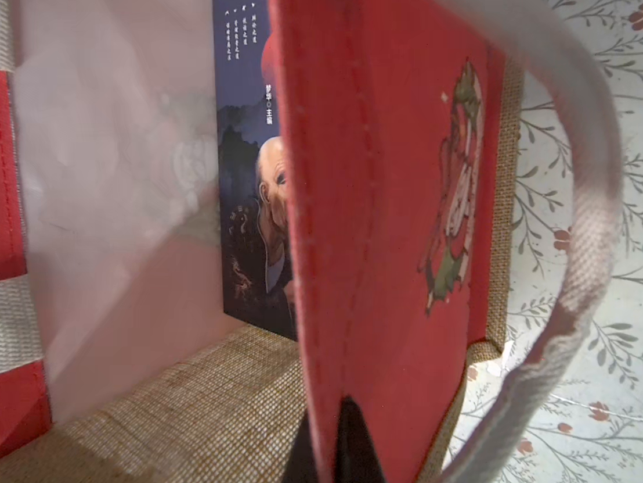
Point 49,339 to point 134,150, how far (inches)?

4.2

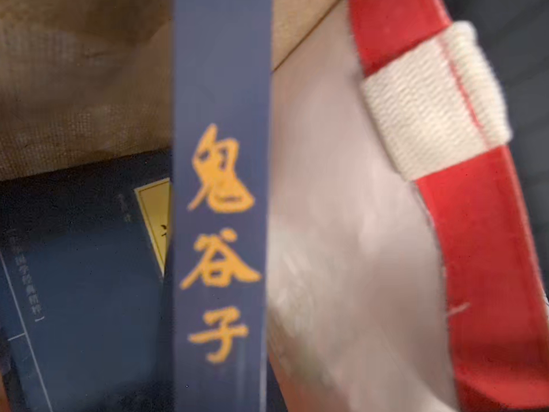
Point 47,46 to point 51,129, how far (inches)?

2.1

